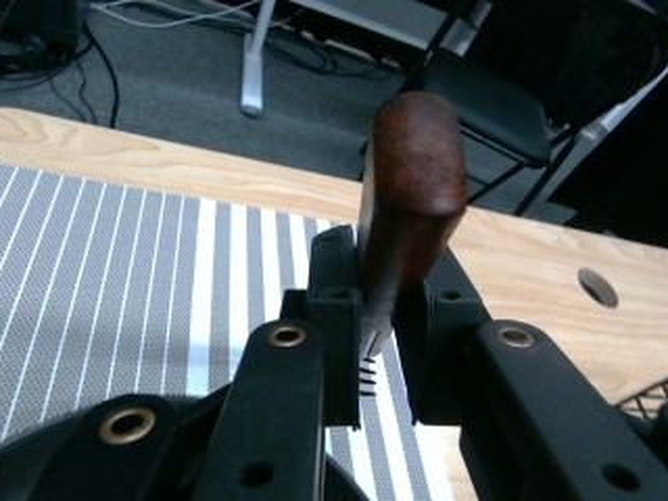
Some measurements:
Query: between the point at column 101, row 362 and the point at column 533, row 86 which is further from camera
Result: point at column 533, row 86
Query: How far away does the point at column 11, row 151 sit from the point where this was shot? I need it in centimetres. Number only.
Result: 29.3
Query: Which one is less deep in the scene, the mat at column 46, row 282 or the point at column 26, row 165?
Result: mat at column 46, row 282
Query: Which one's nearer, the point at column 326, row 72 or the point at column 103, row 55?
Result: point at column 103, row 55
